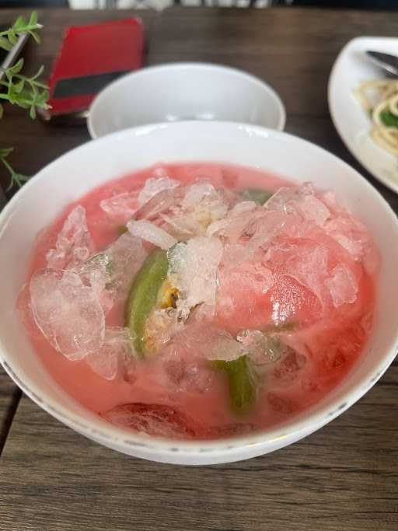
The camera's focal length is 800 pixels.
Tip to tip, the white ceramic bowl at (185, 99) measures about 0.116 metres.
